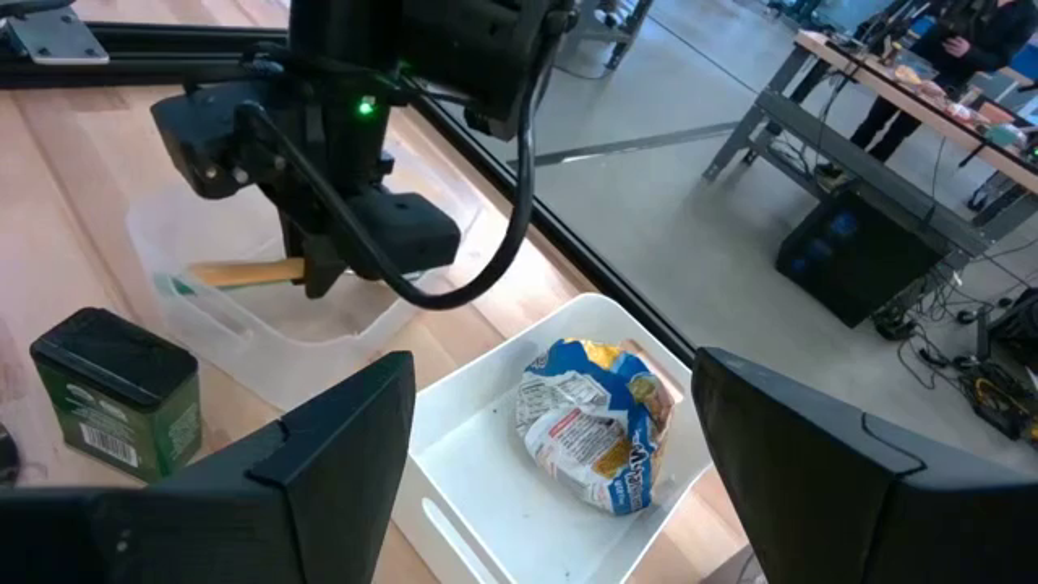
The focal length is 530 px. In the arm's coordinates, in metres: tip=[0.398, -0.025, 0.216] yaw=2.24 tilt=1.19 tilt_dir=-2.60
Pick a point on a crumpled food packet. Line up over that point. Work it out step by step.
Crumpled food packet: at (591, 425)
Where the gripper would land: below the picture
Offset right in the picture ~ 0.088 m
Offset up in the picture ~ 0.105 m
Picture right, in the arm's axes = (cos(yaw), sin(yaw)) = (cos(2.24), sin(2.24)) = (-0.620, 0.784)
Picture up, in the arm's axes = (-sin(yaw), cos(yaw)) = (-0.784, -0.620)
Move = offset right * picture right + offset up * picture up = 0.088 * (-0.620, 0.784) + 0.105 * (-0.784, -0.620) = (-0.137, 0.004) m
Goal = tip + move = (0.398, -0.025) + (-0.137, 0.004) = (0.261, -0.021) m
Length of the move = sqrt((-0.137)**2 + 0.004**2) = 0.137 m
Already lined up (within 0.02 m)? 0.137 >= 0.02, so no
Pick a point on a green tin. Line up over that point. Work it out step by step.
Green tin: at (115, 398)
Where the gripper would land: below the picture
Offset right in the picture ~ -0.142 m
Offset up in the picture ~ 0.062 m
Picture right, in the arm's axes = (cos(yaw), sin(yaw)) = (cos(2.24), sin(2.24)) = (-0.620, 0.784)
Picture up, in the arm's axes = (-sin(yaw), cos(yaw)) = (-0.784, -0.620)
Move = offset right * picture right + offset up * picture up = -0.142 * (-0.620, 0.784) + 0.062 * (-0.784, -0.620) = (0.039, -0.150) m
Goal = tip + move = (0.398, -0.025) + (0.039, -0.150) = (0.437, -0.175) m
Length of the move = sqrt(0.039**2 + (-0.150)**2) = 0.155 m
Already lined up (within 0.02 m)? 0.155 >= 0.02, so no
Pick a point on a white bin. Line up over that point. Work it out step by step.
White bin: at (487, 390)
Where the gripper would land: below the picture
Offset right in the picture ~ 0.034 m
Offset up in the picture ~ 0.146 m
Picture right, in the arm's axes = (cos(yaw), sin(yaw)) = (cos(2.24), sin(2.24)) = (-0.620, 0.784)
Picture up, in the arm's axes = (-sin(yaw), cos(yaw)) = (-0.784, -0.620)
Move = offset right * picture right + offset up * picture up = 0.034 * (-0.620, 0.784) + 0.146 * (-0.784, -0.620) = (-0.136, -0.064) m
Goal = tip + move = (0.398, -0.025) + (-0.136, -0.064) = (0.262, -0.089) m
Length of the move = sqrt((-0.136)**2 + (-0.064)**2) = 0.150 m
Already lined up (within 0.02 m)? 0.150 >= 0.02, so no
